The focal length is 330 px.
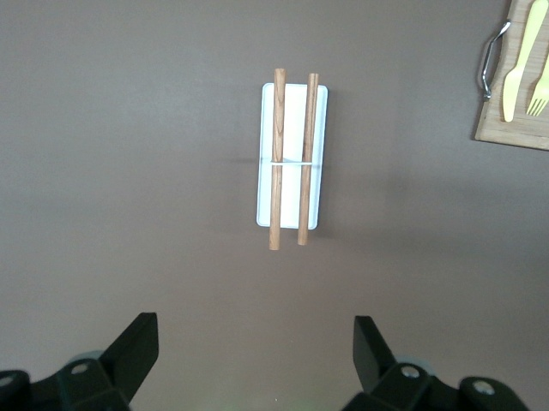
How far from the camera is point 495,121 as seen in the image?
1.707 feet

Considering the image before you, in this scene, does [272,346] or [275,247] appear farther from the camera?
[272,346]

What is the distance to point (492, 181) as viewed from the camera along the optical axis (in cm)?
55.3

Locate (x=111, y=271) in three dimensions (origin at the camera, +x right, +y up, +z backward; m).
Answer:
(-0.317, -0.120, -0.630)

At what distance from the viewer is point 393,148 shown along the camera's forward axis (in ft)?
1.813

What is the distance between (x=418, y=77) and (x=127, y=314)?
2.219 feet

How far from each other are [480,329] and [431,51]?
49.6cm

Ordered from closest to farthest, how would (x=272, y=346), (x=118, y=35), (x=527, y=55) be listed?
1. (x=527, y=55)
2. (x=118, y=35)
3. (x=272, y=346)

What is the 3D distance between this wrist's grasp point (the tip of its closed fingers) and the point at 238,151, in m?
0.439

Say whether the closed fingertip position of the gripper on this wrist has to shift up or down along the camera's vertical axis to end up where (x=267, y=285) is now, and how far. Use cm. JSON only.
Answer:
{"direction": "down", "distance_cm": 7.9}

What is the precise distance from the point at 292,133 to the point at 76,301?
53.0cm

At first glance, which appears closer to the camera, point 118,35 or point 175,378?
point 118,35

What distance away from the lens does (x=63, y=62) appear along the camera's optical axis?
556 mm

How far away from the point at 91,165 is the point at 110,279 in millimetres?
218

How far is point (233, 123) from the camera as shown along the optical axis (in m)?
0.561

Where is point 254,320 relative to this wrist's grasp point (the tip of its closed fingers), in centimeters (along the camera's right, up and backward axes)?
(-3.3, -15.0, -46.8)

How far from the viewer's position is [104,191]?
599 millimetres

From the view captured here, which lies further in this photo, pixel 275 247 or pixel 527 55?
pixel 527 55

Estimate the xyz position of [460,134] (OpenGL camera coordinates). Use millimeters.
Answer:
(300, 123, -541)

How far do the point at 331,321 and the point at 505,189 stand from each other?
0.379 metres

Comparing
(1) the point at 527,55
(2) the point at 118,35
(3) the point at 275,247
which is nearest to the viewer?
(3) the point at 275,247

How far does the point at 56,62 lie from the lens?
557 millimetres

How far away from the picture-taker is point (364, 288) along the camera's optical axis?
1.987 ft

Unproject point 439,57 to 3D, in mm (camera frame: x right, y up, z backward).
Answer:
(256, 239, -520)

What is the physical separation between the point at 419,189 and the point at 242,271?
34.3cm

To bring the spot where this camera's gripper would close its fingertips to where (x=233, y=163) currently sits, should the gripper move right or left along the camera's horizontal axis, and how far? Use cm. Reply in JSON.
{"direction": "left", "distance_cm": 6.5}

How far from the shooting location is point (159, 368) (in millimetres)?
667
